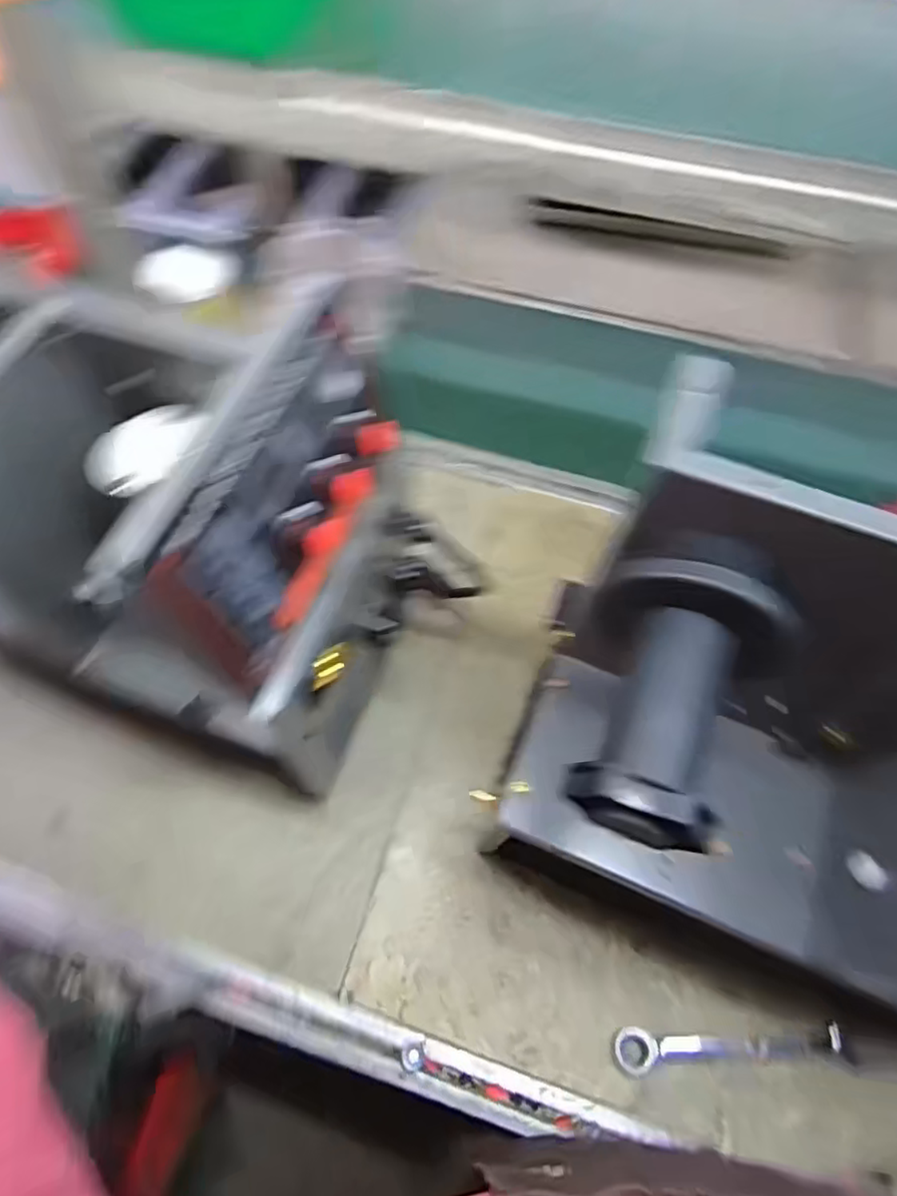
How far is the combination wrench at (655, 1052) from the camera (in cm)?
53.4
